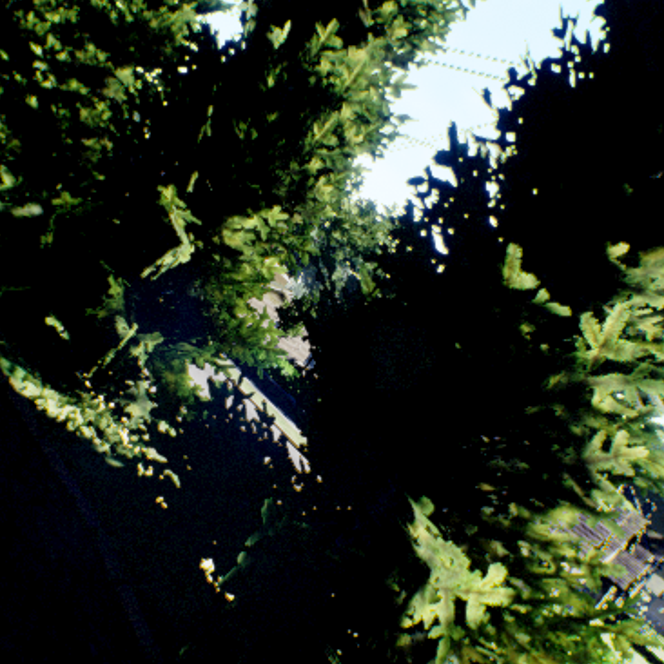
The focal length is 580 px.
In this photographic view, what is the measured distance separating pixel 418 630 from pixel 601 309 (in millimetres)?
2816

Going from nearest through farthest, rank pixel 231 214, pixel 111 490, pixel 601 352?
1. pixel 601 352
2. pixel 111 490
3. pixel 231 214

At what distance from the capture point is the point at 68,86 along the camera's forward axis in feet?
37.2

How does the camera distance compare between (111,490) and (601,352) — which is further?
(111,490)

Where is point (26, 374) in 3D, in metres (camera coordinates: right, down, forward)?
(-3.76, 0.52, 6.88)

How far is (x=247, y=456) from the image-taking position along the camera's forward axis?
444 cm

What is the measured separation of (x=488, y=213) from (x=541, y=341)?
1352 mm

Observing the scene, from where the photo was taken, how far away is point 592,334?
12.9 ft

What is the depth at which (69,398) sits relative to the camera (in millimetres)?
7334

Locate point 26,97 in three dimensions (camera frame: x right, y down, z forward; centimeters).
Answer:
(-617, -473, 1138)

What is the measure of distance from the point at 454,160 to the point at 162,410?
3.75 metres

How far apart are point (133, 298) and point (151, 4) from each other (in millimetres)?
7786

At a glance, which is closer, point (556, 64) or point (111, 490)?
point (556, 64)

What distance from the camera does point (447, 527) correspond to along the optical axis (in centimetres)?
554

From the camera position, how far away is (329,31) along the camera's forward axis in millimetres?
7541

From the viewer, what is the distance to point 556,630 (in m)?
3.88

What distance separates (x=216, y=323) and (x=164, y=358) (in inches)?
60.0

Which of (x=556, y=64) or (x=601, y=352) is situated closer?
(x=601, y=352)

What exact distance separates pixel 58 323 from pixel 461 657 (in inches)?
224

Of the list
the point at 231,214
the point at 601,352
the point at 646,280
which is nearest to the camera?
the point at 601,352

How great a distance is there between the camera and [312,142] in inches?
312

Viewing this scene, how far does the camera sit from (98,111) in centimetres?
1150

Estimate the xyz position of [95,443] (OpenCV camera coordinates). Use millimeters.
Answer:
(-2843, 1333, 6758)
